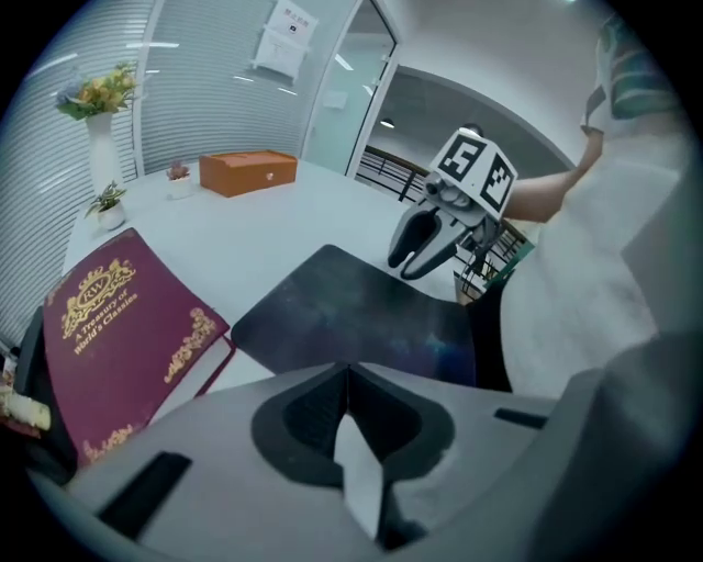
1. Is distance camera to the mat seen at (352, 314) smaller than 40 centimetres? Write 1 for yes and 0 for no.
1
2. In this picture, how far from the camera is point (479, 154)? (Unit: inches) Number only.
4.8
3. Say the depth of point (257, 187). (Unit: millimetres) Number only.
357
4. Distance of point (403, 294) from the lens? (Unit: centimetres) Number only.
25.0
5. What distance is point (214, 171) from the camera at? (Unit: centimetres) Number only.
27.5
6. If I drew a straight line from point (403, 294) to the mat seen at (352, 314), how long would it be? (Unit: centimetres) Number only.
10.1
